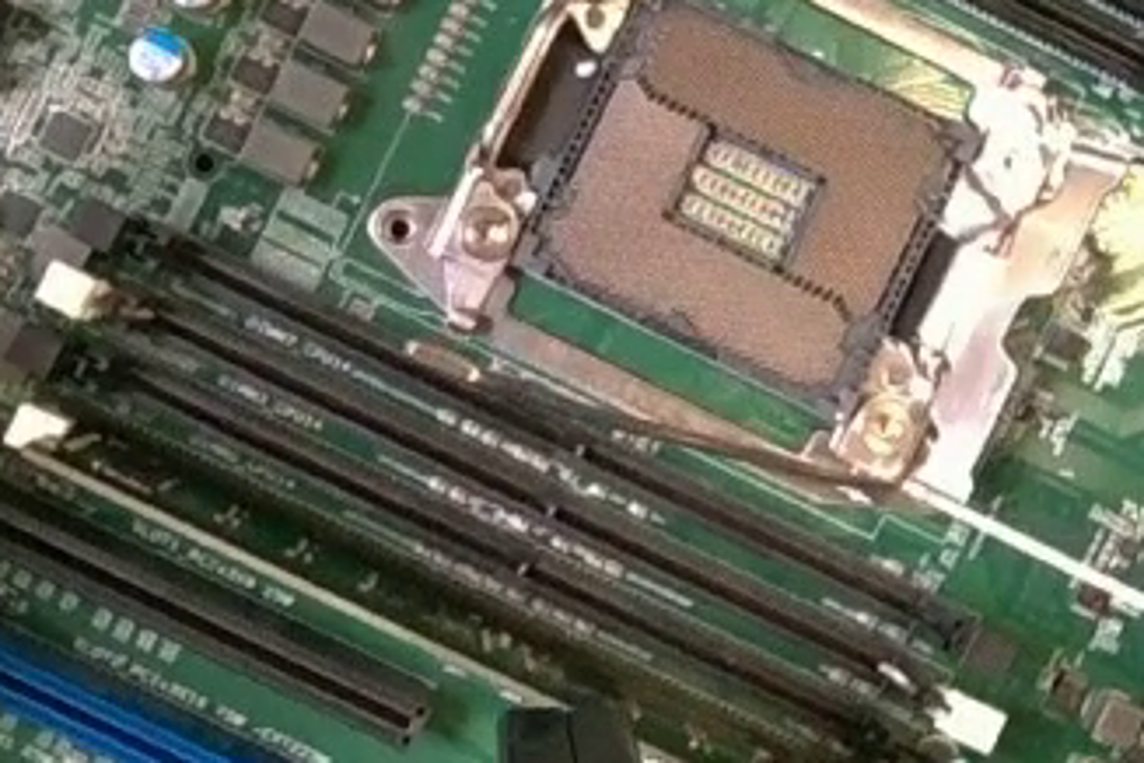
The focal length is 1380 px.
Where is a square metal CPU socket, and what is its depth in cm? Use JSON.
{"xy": [746, 194], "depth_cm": 22.0}
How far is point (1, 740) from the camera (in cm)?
21.8
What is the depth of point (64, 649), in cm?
21.8
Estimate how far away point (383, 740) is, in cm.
20.9
